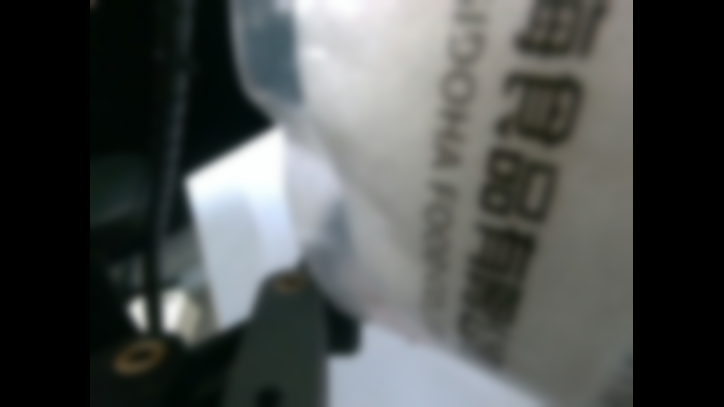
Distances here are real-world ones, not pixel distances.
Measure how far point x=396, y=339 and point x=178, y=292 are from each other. Around 1.135 m.
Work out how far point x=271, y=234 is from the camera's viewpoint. Around 0.304 m.
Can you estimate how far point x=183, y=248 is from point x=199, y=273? Around 0.132 m.
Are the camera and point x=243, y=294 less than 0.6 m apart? Yes.
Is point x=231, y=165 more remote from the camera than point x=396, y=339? Yes.
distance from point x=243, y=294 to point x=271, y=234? Around 0.052 m.
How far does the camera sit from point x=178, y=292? Around 1.171 m.
